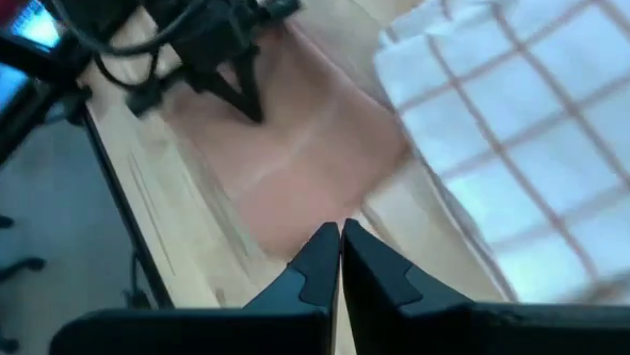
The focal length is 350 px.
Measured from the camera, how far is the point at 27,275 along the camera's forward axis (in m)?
1.54

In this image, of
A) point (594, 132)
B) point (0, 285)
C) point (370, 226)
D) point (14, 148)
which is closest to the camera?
point (594, 132)

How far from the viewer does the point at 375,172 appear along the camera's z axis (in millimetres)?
317

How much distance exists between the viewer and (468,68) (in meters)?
0.28

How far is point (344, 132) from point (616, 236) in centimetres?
22.0

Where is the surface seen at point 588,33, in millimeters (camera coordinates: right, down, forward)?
(194, -102, 247)

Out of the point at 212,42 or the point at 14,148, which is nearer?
the point at 212,42

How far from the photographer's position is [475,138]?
26.4cm

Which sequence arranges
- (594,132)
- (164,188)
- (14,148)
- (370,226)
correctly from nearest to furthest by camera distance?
(594,132) → (370,226) → (164,188) → (14,148)

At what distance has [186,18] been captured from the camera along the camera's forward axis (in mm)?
281

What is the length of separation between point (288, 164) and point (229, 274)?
5.08 inches

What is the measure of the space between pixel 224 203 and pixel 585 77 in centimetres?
33.3

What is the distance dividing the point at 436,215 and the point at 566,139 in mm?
107

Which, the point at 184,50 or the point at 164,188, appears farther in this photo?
the point at 164,188

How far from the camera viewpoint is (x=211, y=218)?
377 mm

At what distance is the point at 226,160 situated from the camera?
383 millimetres

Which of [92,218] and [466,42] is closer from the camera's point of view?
[466,42]

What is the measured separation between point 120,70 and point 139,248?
0.855 ft

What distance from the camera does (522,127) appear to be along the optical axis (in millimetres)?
257

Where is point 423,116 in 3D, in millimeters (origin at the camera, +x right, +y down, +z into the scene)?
(86, -48, 275)

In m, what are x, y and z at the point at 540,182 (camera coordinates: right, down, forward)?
(0.164, 0.004, 0.252)

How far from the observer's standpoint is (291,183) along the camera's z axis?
1.141 feet

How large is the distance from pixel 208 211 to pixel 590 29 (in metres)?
0.37
